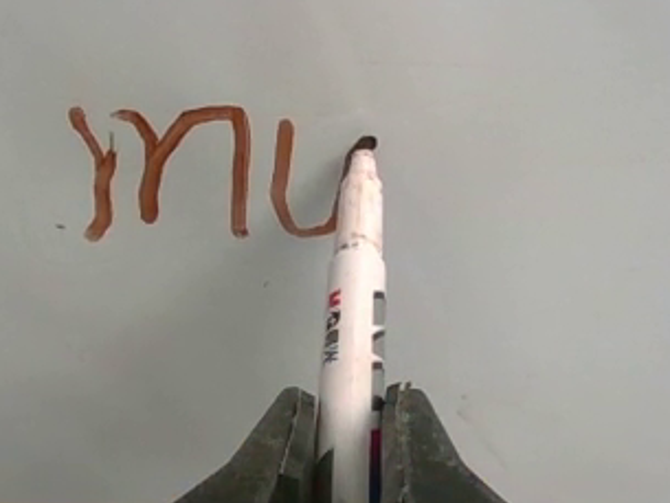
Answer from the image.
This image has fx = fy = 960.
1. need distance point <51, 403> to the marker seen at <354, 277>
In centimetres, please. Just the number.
11.0
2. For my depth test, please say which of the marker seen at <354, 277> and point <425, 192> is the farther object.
point <425, 192>
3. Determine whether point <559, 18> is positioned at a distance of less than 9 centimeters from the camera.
No.
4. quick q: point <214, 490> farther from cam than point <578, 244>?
No.
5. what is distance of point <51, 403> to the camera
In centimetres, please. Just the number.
23.5
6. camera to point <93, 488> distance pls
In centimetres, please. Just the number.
25.6
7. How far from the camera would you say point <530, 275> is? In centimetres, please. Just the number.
21.7
